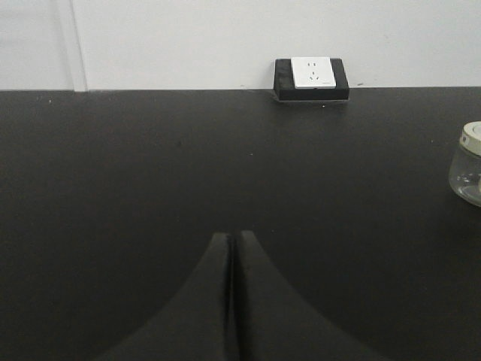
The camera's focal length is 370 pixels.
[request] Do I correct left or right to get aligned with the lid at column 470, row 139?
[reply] Right.
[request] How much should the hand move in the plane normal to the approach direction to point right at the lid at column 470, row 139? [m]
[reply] 0.263 m right, 0.054 m down.
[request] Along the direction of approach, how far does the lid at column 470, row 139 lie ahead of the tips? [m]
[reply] 0.284 m.
